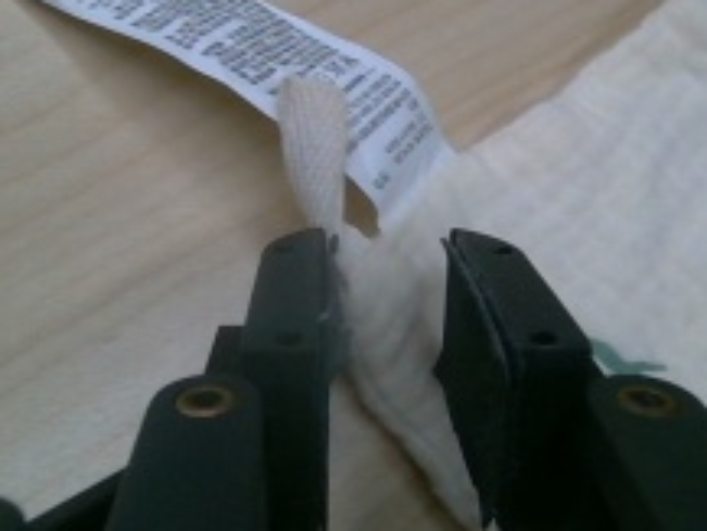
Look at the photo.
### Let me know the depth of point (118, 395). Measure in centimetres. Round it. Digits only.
10

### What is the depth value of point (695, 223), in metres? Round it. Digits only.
0.15

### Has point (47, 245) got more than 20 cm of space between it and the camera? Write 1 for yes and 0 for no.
0

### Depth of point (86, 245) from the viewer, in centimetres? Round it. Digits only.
11

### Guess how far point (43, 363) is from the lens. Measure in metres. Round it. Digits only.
0.10

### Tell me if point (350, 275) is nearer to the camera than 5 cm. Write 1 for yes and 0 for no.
0

